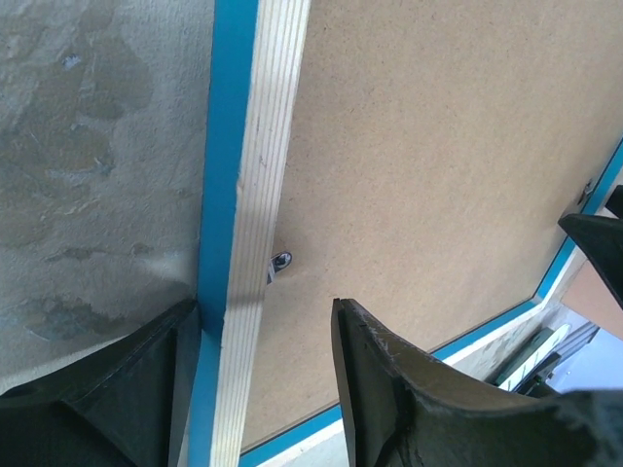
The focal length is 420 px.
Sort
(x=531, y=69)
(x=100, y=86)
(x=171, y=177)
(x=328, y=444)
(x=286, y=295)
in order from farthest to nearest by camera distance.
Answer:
1. (x=328, y=444)
2. (x=531, y=69)
3. (x=286, y=295)
4. (x=171, y=177)
5. (x=100, y=86)

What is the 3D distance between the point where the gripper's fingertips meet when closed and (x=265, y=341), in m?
0.03

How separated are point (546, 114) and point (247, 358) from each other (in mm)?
205

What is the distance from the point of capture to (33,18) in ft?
0.27

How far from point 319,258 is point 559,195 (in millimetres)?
225

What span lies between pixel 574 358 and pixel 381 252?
805mm

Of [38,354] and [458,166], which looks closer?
[38,354]

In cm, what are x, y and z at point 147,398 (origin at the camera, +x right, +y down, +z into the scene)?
(-3.6, 3.6, 8.8)

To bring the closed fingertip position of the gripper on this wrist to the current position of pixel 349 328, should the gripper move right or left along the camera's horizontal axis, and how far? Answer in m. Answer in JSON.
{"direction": "right", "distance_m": 0.027}

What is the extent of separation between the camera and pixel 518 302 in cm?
37.8

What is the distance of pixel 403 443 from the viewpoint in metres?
0.07

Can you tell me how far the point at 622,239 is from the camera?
287 millimetres

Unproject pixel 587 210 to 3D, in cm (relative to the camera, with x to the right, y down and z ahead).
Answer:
(22.8, -1.9, 35.6)

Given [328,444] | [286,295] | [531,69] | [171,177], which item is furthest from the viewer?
[328,444]

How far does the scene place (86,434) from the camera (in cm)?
6.1

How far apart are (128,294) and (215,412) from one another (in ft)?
0.19

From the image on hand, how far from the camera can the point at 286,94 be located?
4.32 inches

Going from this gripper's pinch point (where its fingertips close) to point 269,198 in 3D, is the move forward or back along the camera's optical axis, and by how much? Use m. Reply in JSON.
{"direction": "back", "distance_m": 0.025}

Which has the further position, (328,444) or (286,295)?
(328,444)

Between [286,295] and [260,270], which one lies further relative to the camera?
[286,295]

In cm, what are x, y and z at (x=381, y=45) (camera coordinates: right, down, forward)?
(2.2, -6.0, 13.5)

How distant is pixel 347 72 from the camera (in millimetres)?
132

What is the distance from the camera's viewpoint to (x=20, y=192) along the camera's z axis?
9.6cm

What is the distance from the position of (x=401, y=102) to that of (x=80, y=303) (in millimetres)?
127

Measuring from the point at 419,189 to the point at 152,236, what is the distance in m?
0.12

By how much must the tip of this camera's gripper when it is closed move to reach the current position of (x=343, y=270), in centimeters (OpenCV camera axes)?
(2.9, -1.0, 3.7)

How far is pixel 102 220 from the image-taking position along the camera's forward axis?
0.368 ft
